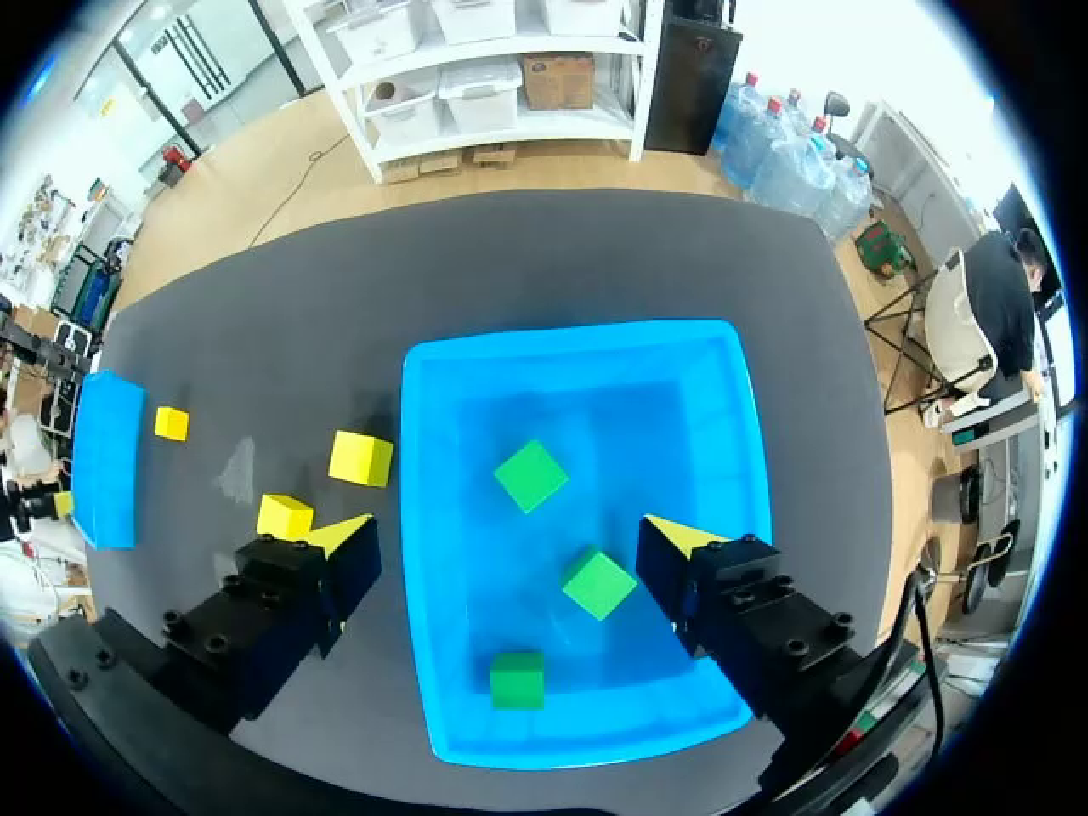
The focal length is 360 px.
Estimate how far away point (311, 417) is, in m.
0.244
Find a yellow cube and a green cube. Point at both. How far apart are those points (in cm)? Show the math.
Yellow cube: at (361, 459), depth: about 20.1 cm
Green cube: at (531, 475), depth: about 18.3 cm
Difference across the image: about 10.2 cm
Depth difference = 20.1 - 18.3 = 1.8 cm
Total distance = sqrt(difference across the image^2 + depth difference^2) = sqrt(10.2^2 + 1.8^2) = 10.4 cm
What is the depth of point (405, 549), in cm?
14.3
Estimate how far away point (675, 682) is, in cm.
16.6
